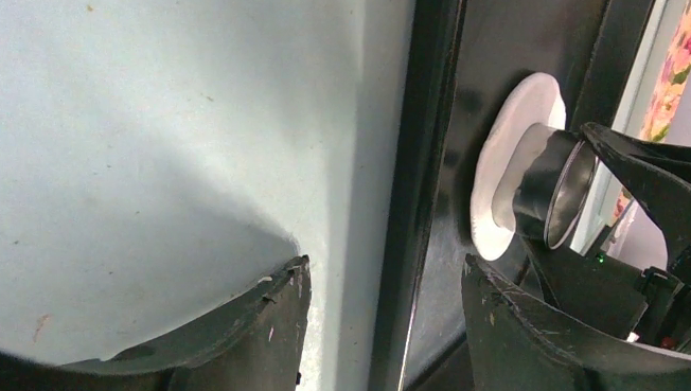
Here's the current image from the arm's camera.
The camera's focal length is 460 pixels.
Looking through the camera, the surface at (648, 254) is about 75 cm away.
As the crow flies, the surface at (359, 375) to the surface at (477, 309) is 13 cm.
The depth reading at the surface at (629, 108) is 46 cm.
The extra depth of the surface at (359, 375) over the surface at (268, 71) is 10 cm.
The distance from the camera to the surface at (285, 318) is 11 cm.
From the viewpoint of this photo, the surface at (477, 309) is 11 cm away.
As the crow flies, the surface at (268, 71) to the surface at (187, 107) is 2 cm.
